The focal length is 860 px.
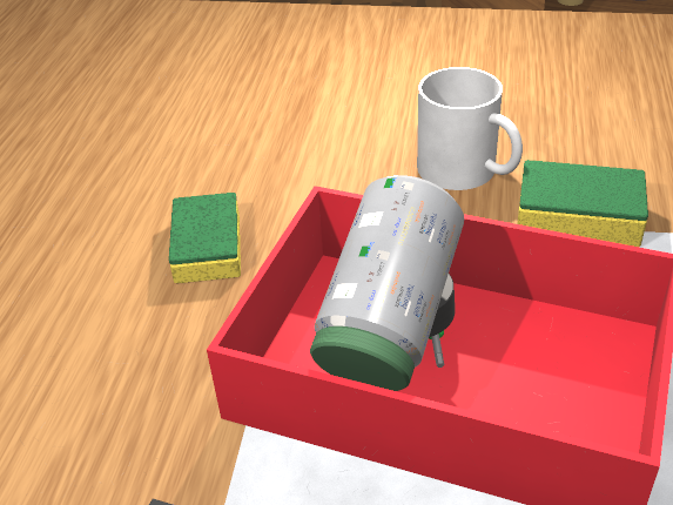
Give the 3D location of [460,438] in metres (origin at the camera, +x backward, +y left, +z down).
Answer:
(-0.552, -0.081, 0.120)

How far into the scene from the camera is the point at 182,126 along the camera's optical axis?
959mm

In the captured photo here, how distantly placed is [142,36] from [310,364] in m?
0.64

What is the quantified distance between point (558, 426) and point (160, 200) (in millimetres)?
449

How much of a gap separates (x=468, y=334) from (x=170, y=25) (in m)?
0.68

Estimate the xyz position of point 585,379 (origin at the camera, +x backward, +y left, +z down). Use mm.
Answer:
(-647, -189, 97)

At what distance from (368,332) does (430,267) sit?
6.9 cm

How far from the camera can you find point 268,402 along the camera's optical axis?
60.4 centimetres

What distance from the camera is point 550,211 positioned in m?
0.76

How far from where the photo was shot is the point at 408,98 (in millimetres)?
984

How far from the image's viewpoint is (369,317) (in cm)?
55.9

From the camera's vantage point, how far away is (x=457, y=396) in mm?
641

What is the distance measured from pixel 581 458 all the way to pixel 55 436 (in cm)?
37.7

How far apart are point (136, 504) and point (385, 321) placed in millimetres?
215

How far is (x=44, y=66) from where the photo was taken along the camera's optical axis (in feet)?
3.55

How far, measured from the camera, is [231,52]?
1.09 m

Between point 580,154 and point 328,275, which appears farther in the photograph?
point 580,154

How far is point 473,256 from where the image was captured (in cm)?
70.9

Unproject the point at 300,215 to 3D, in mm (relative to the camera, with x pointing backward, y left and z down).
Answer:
(-701, 30, -30)
